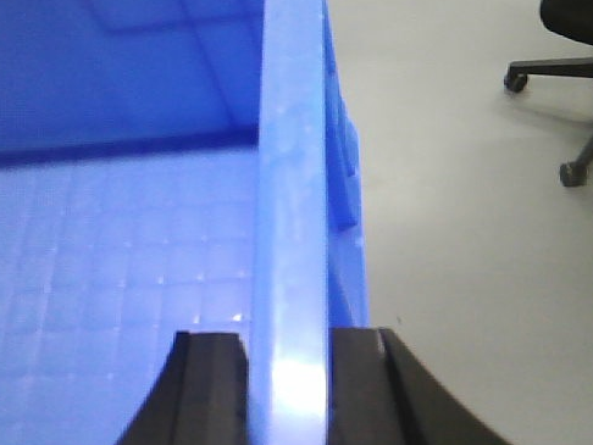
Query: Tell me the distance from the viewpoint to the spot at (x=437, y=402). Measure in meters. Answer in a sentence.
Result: Seen from the camera, the spot at (x=437, y=402) lies at a depth of 0.086 m.
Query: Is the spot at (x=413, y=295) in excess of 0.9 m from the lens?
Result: Yep.
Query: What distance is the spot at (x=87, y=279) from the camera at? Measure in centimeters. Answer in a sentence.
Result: The camera sees the spot at (x=87, y=279) at a depth of 29.8 cm.
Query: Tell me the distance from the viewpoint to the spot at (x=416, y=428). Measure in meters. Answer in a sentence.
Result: The camera is separated from the spot at (x=416, y=428) by 0.081 m.
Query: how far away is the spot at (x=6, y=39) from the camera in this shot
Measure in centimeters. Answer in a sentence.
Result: Along the camera's viewing axis, the spot at (x=6, y=39) is 28.3 cm out.
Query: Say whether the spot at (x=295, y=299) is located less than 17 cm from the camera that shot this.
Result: Yep.
